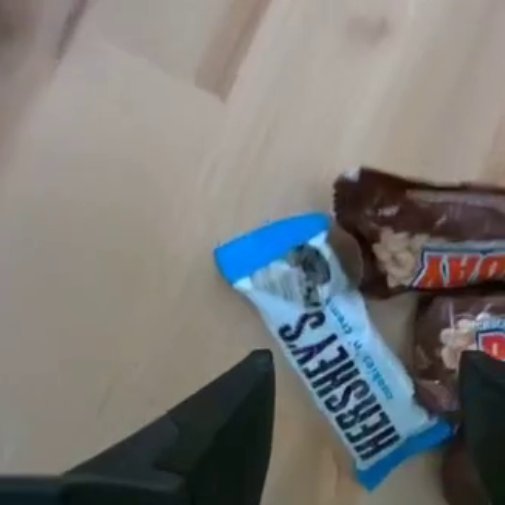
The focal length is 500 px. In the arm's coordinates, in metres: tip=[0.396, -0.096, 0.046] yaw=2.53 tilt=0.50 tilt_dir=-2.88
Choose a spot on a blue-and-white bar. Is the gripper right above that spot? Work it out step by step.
Blue-and-white bar: at (343, 364)
Where the gripper would land: (320, 354)
Error right in the picture ≈ 0.007 m
Error up in the picture ≈ -0.003 m
Picture right, in the arm's axes = (cos(yaw), sin(yaw)) = (cos(2.53), sin(2.53)) = (-0.819, 0.574)
Picture up, in the arm's axes = (-sin(yaw), cos(yaw)) = (-0.574, -0.819)
Move = error right × picture right + error up × picture up = 0.007 × (-0.819, 0.574) + (-0.003) × (-0.574, -0.819) = (-0.004, 0.006) m
New position = tip + move = (0.396, -0.096) + (-0.004, 0.006) = (0.392, -0.090) m
Distance to move = √((-0.004)² + 0.006²) = 0.007 m
Lined up (within 0.02 m)? 0.007 < 0.02, so yes
